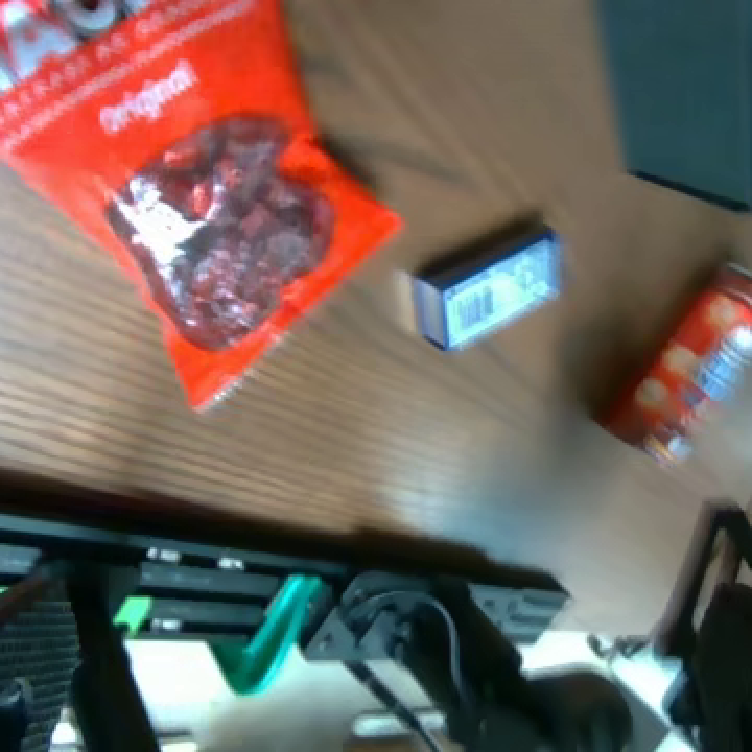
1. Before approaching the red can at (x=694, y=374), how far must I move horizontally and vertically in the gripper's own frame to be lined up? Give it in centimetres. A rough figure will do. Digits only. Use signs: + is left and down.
-22, 13
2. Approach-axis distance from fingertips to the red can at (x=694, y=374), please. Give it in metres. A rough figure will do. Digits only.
0.36
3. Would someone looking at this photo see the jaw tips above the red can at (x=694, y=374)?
no
